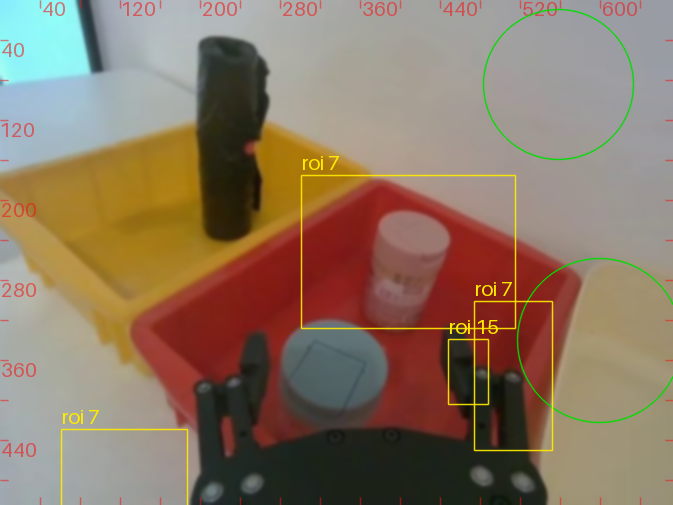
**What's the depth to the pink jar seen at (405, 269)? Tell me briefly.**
Somewhere near 273 millimeters.

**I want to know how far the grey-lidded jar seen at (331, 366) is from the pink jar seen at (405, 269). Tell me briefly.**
Just about 107 millimeters.

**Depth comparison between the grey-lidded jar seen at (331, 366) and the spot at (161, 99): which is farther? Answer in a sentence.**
My answer is the spot at (161, 99).

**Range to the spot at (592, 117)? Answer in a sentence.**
Its depth is about 304 millimeters.

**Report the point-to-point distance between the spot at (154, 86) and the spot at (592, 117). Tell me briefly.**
approx 599 millimeters

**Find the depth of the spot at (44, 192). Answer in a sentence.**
It's about 311 millimeters away.

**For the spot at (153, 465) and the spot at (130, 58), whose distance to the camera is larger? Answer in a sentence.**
My answer is the spot at (130, 58).

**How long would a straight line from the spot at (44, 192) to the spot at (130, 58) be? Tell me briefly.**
Looks like 515 millimeters.

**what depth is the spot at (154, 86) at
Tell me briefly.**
639 millimeters or so.

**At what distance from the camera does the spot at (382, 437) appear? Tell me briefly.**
Somewhere near 111 millimeters.

